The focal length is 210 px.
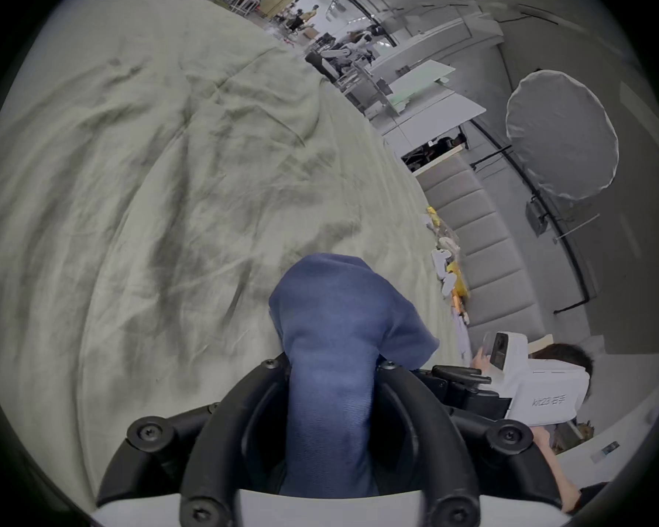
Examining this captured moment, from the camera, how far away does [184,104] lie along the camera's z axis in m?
0.11

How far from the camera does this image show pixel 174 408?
0.204 feet

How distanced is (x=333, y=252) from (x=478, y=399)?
192 millimetres

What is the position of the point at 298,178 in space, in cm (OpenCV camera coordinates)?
(-3.2, -8.6, 19.9)

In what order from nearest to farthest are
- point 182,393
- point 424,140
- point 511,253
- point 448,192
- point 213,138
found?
1. point 182,393
2. point 213,138
3. point 511,253
4. point 448,192
5. point 424,140

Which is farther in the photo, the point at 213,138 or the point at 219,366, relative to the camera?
the point at 213,138

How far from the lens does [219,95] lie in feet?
0.48

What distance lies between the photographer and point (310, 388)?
8.0 cm

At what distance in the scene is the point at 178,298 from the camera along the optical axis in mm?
85

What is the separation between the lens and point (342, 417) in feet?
0.24

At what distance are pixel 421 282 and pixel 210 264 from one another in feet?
1.33

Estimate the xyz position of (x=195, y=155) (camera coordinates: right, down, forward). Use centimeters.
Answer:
(-9.2, -7.4, 11.3)

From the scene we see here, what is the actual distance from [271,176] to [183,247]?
10.4 cm

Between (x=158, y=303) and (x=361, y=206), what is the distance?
27.8 centimetres

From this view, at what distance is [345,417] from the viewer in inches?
2.84

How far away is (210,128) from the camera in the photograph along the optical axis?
13.0cm

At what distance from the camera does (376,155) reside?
1.817ft

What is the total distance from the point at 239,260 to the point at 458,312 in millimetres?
769

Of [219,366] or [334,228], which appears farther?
[334,228]

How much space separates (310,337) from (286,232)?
0.09 m

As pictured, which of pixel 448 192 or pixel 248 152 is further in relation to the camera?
pixel 448 192

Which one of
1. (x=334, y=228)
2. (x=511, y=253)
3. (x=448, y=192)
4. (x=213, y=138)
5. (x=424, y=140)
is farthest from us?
(x=424, y=140)

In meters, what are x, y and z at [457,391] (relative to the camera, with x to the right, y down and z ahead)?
(0.116, 0.117, 0.145)
